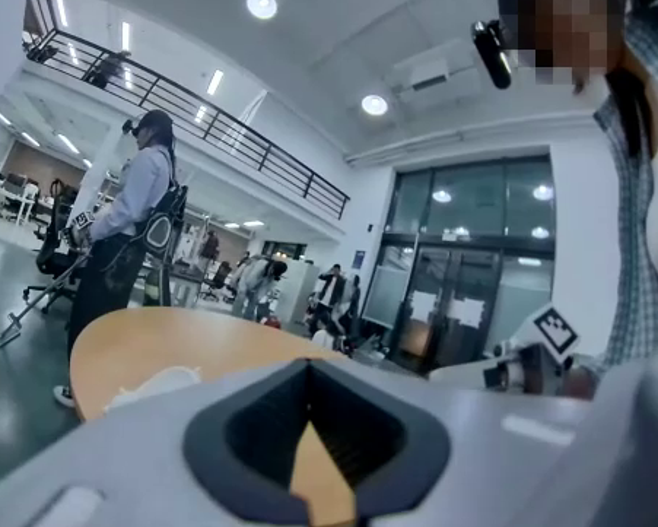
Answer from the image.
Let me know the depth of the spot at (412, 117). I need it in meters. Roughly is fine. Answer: I'd estimate 3.8 metres.
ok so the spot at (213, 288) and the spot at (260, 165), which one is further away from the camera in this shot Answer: The spot at (213, 288) lies farther out.
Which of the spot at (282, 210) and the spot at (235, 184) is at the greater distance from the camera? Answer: The spot at (282, 210), I'd say.
